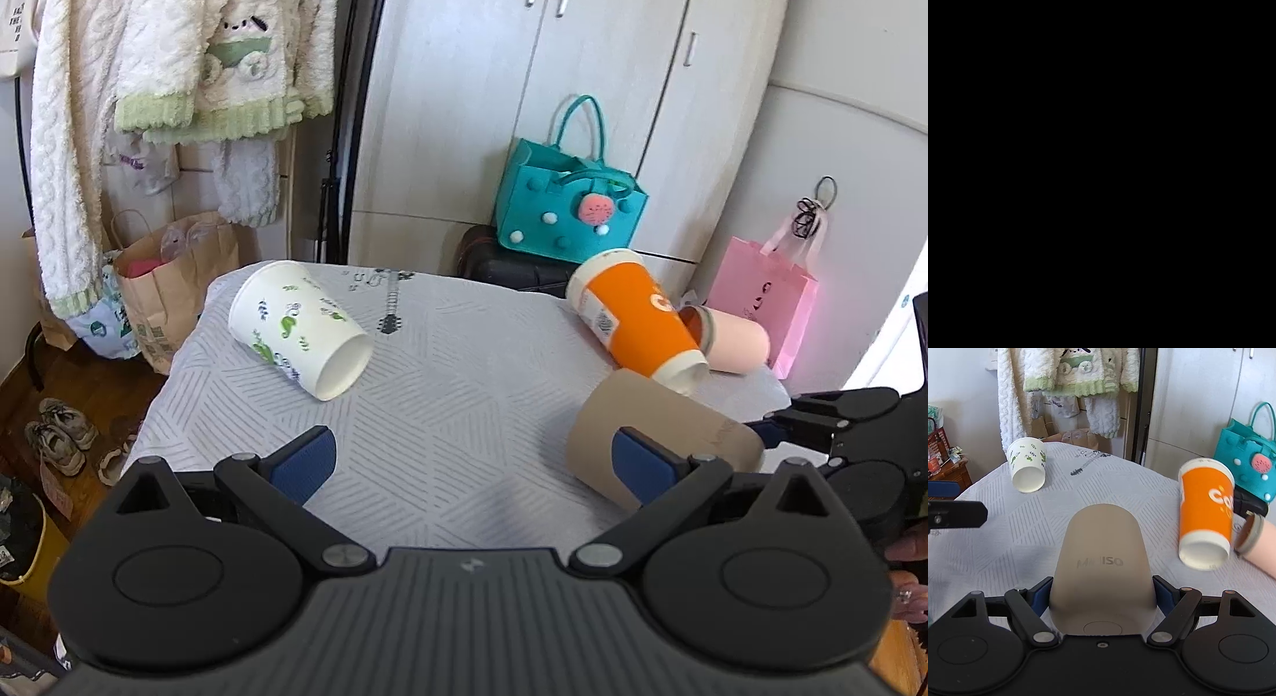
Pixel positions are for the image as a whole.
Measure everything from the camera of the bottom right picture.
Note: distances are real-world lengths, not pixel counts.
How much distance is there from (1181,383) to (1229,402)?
217 mm

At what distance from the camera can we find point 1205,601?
8.2 cm

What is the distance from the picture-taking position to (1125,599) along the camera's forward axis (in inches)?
3.91

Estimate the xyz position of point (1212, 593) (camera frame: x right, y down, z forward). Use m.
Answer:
(0.128, 0.080, 0.193)

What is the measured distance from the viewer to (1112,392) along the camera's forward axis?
0.67 m

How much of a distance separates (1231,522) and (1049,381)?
0.61 metres

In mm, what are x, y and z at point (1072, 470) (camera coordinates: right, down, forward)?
(-52, -93, 347)

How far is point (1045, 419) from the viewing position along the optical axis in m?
1.34

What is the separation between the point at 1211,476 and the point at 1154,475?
0.13m

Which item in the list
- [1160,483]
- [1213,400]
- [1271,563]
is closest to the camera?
[1271,563]

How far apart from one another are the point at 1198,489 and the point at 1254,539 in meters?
0.10

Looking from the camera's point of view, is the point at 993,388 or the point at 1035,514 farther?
the point at 993,388

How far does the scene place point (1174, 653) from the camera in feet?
0.15

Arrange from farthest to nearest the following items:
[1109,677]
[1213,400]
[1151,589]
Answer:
1. [1213,400]
2. [1151,589]
3. [1109,677]

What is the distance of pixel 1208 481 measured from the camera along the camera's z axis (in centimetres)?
22.2

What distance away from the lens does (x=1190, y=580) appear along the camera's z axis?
20.5 cm

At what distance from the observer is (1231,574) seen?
0.685ft

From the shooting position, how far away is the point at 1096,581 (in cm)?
10.3

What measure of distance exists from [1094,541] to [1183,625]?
0.250 feet

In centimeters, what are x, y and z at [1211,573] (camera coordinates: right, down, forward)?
(13.4, 6.1, 21.1)

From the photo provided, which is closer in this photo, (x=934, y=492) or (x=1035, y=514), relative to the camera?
(x=934, y=492)

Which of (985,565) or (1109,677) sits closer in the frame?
(1109,677)

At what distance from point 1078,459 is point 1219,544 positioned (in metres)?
0.29
